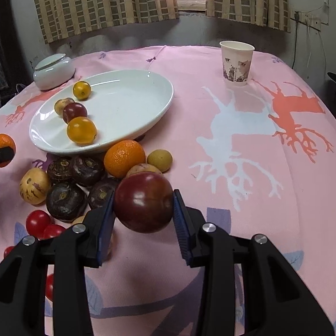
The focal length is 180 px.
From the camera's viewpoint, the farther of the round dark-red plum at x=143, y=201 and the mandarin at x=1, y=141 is the mandarin.
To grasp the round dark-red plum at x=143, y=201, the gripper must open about 0.037 meters.
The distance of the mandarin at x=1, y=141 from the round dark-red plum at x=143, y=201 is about 0.207 meters.
